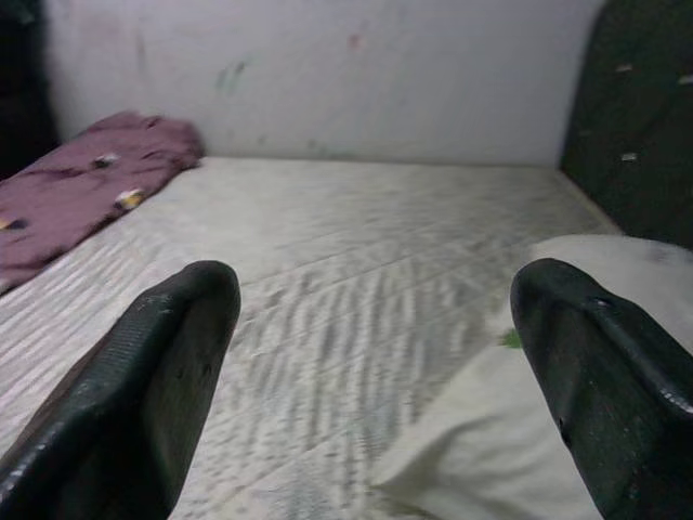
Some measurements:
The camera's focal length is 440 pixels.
Taking 20 cm as the threshold, is the spot at pixel x=222, y=324 beyond it from the camera?
1) Yes
2) No

2

How far does the spot at pixel x=672, y=392 lie from the point of view of this shot?
1) 5.8 cm
2) 2.7 cm
3) 0.6 cm
4) 1.2 cm

1

Distance of the spot at pixel x=131, y=198 from the lens?
1) 115.6 cm
2) 242.8 cm
3) 55.0 cm
4) 26.2 cm

1

Need depth of the spot at pixel x=287, y=382 from the camera.
1) 21.5 cm
2) 12.8 cm
3) 35.9 cm
4) 60.0 cm

4

Need depth of the spot at pixel x=607, y=208 from the camera.
1) 74.7 cm
2) 106.1 cm

2

What depth does the camera see the spot at pixel x=267, y=414 at?
1) 38.2 cm
2) 26.4 cm
3) 55.3 cm

3

